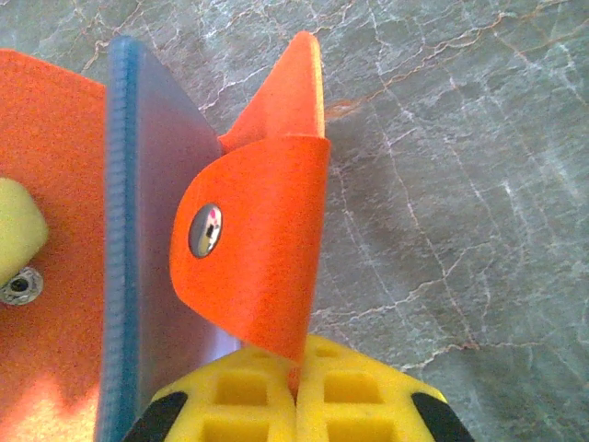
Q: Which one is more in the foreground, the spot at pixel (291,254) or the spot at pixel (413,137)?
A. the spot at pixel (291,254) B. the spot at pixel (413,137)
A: A
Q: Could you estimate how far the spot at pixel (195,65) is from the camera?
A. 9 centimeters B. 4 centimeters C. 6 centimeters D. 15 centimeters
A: D
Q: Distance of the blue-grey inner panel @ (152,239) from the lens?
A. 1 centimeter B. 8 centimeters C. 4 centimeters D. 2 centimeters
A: B
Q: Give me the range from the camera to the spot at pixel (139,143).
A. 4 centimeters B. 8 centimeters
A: B
